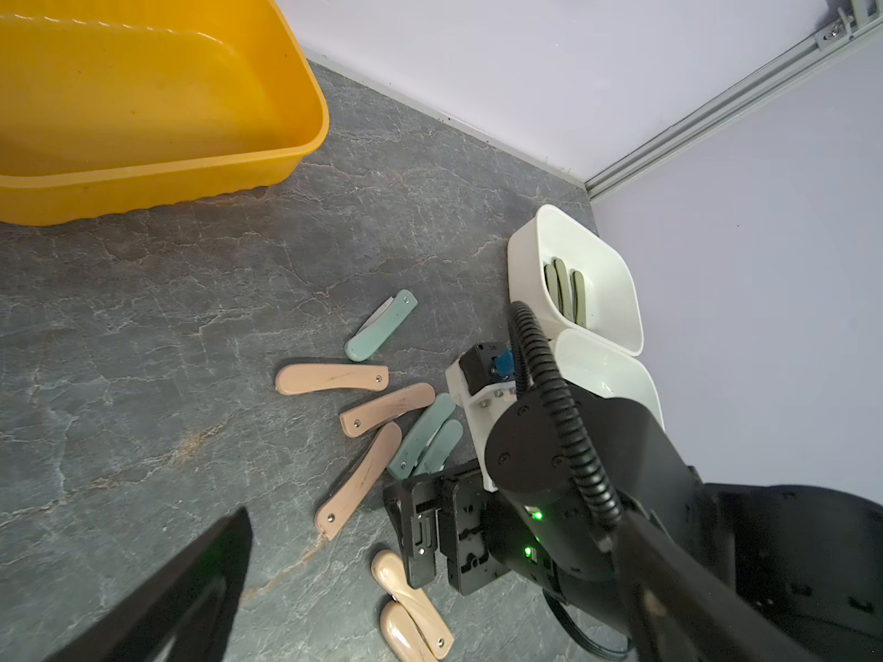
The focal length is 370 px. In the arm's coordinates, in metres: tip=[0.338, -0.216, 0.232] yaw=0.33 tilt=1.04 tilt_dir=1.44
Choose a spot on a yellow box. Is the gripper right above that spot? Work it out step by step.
Yellow box: pixel (64, 109)
Going straight down, the gripper lands at: (230, 516)
Gap right in the image ≈ -0.154 m
Gap up in the image ≈ 0.241 m
Image right, in the arm's axes = (cos(yaw), sin(yaw)) = (cos(0.33), sin(0.33)) = (0.946, 0.324)
Image up, in the arm's axes = (-sin(yaw), cos(yaw)) = (-0.324, 0.946)
Move = gap right × image right + gap up × image up = -0.154 × (0.946, 0.324) + 0.241 × (-0.324, 0.946) = (-0.224, 0.178) m
Target = tip + move = (0.338, -0.216) + (-0.224, 0.178) = (0.114, -0.038) m
Length of the move = √((-0.224)² + 0.178²) = 0.286 m
Lined up (within 0.02 m)? 0.286 ≥ 0.02, so no
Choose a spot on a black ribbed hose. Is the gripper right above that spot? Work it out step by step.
Black ribbed hose: pixel (579, 443)
Going straight down, the gripper lands at: (230, 516)
Gap right in the image ≈ 0.048 m
Gap up in the image ≈ 0.024 m
Image right, in the arm's axes = (cos(yaw), sin(yaw)) = (cos(0.33), sin(0.33)) = (0.946, 0.324)
Image up, in the arm's axes = (-sin(yaw), cos(yaw)) = (-0.324, 0.946)
Move = gap right × image right + gap up × image up = 0.048 × (0.946, 0.324) + 0.024 × (-0.324, 0.946) = (0.038, 0.038) m
Target = tip + move = (0.338, -0.216) + (0.038, 0.038) = (0.376, -0.178) m
Length of the move = √(0.038² + 0.038²) = 0.054 m
Lined up (within 0.02 m)? 0.054 ≥ 0.02, so no
